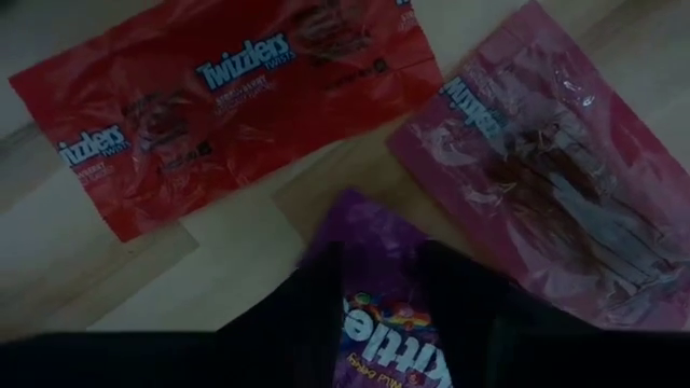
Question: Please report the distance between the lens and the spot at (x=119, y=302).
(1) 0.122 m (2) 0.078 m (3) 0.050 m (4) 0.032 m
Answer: (1)

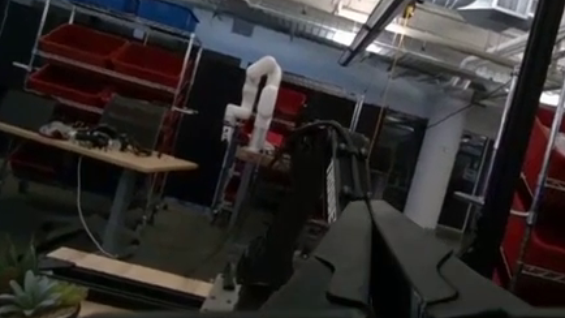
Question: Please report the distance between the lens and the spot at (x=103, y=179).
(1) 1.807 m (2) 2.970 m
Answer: (2)

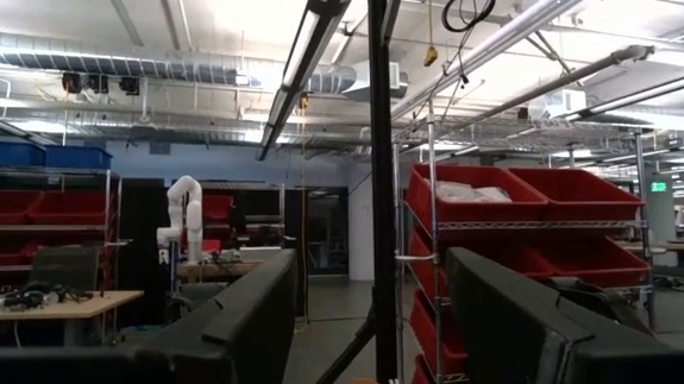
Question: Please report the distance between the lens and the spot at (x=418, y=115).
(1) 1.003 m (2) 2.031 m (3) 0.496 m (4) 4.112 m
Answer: (4)

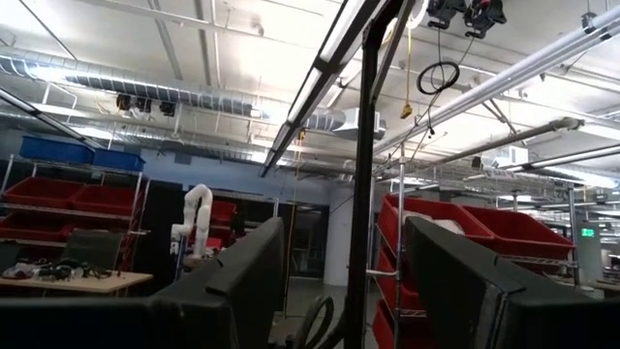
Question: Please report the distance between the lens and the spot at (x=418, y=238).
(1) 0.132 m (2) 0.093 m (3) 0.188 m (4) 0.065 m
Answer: (2)

